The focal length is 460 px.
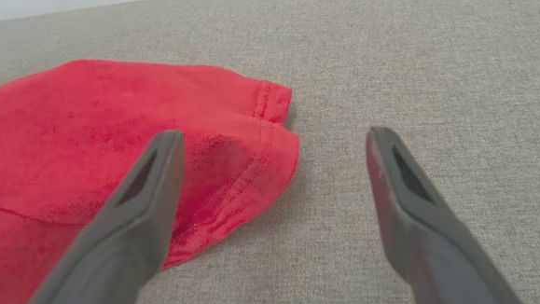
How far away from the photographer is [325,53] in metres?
0.291

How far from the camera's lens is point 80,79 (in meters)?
0.179

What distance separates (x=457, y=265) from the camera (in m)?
0.073

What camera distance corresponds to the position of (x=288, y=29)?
0.327m

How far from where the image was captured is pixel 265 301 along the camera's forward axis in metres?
0.180

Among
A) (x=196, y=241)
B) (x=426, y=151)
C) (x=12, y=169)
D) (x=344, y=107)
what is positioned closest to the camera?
(x=12, y=169)

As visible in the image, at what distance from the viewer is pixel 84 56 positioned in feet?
1.174

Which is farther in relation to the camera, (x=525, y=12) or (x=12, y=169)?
(x=525, y=12)

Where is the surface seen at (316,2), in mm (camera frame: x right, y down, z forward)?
(37, -121, 360)

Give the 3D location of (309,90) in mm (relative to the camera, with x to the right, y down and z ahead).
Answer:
(23, -36, 263)

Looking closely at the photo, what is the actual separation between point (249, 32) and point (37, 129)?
19.6 cm

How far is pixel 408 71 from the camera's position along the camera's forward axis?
260 mm

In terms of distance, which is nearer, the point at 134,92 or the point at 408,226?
the point at 408,226

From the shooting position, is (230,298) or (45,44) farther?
(45,44)

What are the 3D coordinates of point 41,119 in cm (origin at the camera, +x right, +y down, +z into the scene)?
(-8.6, -1.2, 17.5)

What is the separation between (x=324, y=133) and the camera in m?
0.235

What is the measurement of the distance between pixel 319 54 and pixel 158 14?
0.185 m

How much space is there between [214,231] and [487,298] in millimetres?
135

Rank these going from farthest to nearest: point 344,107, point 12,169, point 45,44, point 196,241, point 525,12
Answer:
point 45,44, point 525,12, point 344,107, point 196,241, point 12,169

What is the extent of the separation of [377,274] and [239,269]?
5.6 centimetres

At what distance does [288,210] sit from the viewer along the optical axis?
0.677ft

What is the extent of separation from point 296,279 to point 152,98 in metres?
0.091

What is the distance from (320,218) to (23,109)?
0.415 feet
